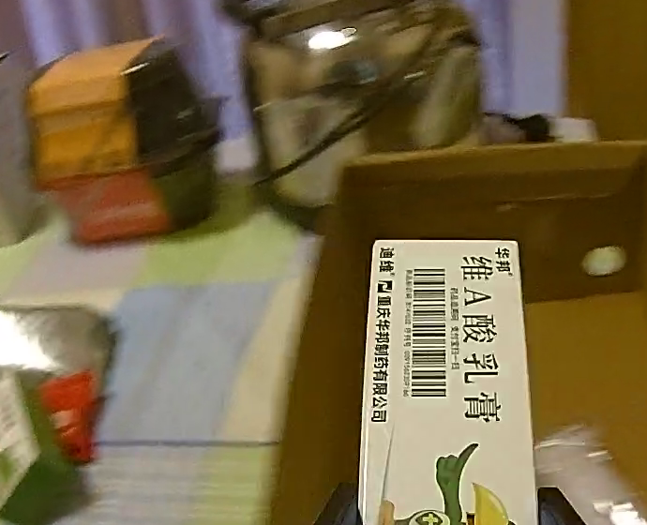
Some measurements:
- distance camera to the point at x=369, y=487: 0.133 m.
- distance camera to the point at x=614, y=14: 0.668 m.
- distance camera to the point at x=586, y=321: 0.474 m.
